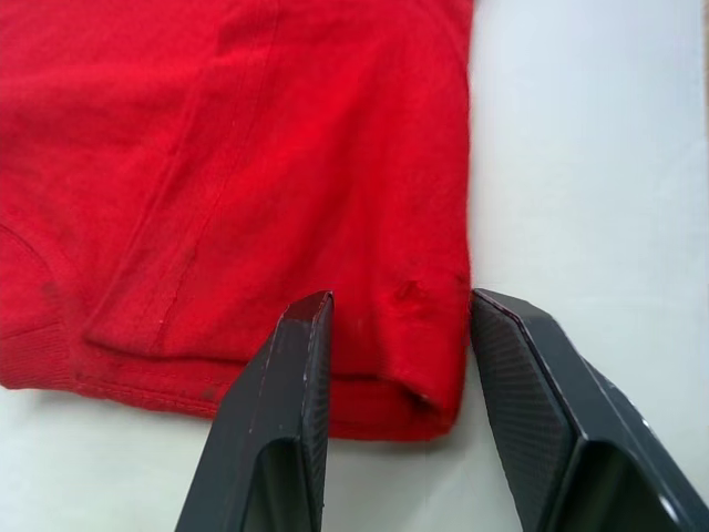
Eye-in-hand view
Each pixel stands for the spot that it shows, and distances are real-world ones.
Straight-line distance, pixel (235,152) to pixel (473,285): 76 millimeters.
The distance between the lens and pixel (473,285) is 112 millimeters.
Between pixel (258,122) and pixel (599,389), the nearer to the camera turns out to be pixel (599,389).
